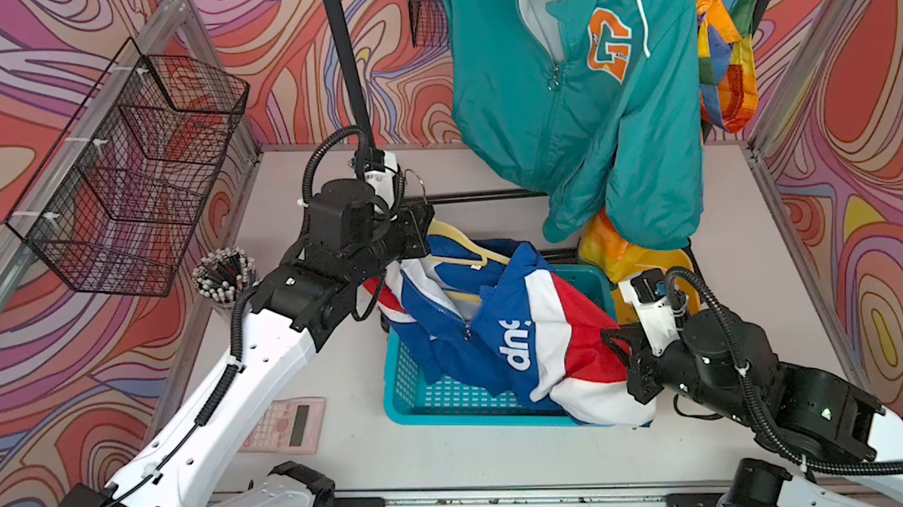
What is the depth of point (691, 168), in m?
0.674
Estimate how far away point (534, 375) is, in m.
0.750
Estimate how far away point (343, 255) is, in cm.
55.0
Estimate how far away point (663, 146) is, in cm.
64.0
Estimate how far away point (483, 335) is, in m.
0.789
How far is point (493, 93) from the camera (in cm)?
79.3
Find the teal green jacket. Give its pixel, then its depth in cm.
(582, 88), 74.0 cm
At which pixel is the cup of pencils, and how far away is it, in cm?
(219, 275), 81.7 cm
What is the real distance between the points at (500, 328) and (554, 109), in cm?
33.1
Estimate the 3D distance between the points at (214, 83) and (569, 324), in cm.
67.4
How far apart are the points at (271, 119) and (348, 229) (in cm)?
76.3
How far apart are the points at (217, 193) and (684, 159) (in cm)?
94.1
